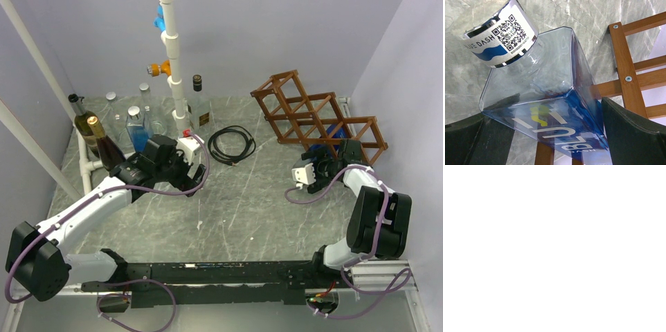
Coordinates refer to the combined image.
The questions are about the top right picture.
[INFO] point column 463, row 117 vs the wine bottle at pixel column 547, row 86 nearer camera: the wine bottle at pixel column 547, row 86
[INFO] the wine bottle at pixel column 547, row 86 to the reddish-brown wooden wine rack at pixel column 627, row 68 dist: 14.3 centimeters
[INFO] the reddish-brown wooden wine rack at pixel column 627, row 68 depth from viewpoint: 18.2 centimeters
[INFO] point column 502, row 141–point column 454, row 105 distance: 7.1 centimeters
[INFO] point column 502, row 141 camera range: 11.4 centimeters
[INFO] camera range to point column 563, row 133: 11.6 centimeters
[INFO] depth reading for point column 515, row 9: 6.1 centimeters
